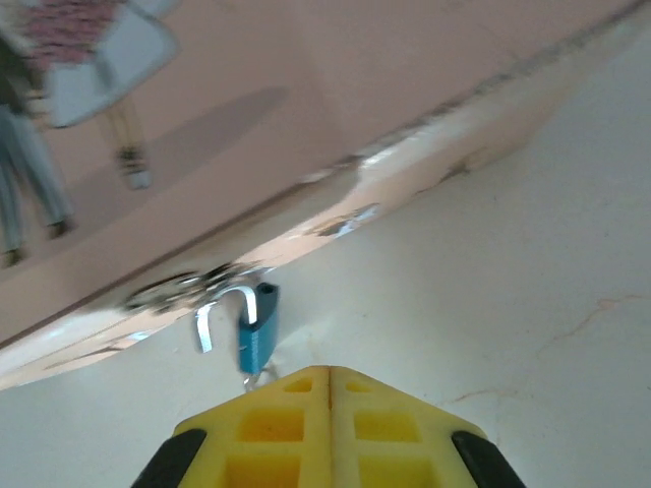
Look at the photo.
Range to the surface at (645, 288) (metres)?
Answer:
0.135 metres
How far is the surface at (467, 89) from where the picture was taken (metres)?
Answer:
0.071 metres
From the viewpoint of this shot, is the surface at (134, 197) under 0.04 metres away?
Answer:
No
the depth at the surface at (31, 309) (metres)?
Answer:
0.090 metres
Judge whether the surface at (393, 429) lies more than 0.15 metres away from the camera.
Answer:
No
